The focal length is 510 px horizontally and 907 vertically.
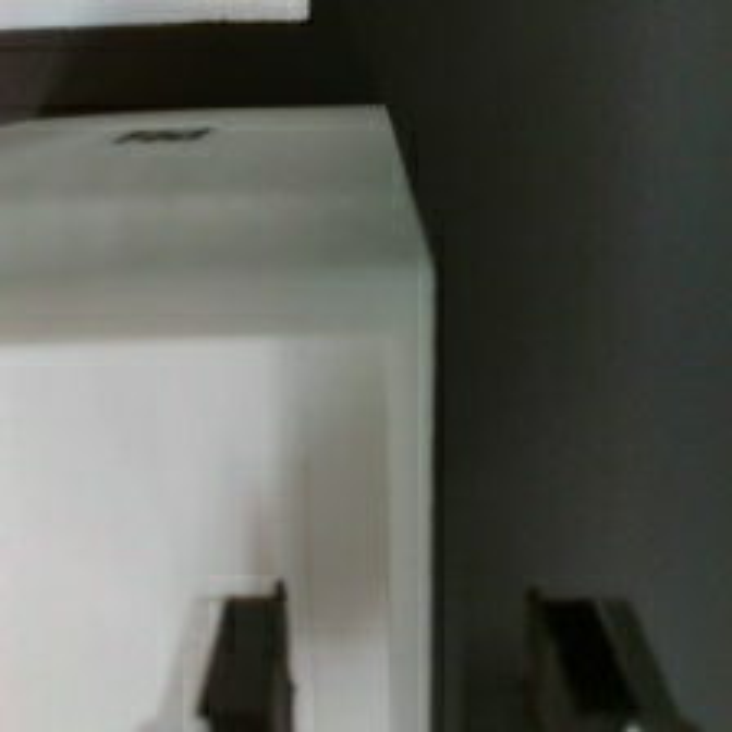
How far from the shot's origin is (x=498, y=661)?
0.684 ft

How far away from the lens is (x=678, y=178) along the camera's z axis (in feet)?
0.576

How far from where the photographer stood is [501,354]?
186 millimetres

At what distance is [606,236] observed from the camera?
179 millimetres

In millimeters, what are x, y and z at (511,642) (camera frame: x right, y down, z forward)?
(56, 63, 207)

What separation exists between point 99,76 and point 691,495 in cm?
22.6

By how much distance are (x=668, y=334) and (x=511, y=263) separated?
0.195ft

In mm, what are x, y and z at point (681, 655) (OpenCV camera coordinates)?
(126, 67, 209)

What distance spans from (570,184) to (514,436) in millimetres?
54

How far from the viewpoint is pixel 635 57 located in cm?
16.9

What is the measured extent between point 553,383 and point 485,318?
0.030 m

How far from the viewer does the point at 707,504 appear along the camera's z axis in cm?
19.8

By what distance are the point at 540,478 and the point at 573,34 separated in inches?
3.49

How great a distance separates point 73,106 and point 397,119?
0.105 metres

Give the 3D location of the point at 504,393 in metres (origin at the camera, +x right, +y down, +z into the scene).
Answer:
(0.049, 0.007, 0.188)

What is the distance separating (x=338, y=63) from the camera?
0.546ft

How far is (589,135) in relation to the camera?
173mm

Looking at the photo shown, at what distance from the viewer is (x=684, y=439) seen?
19.3 cm
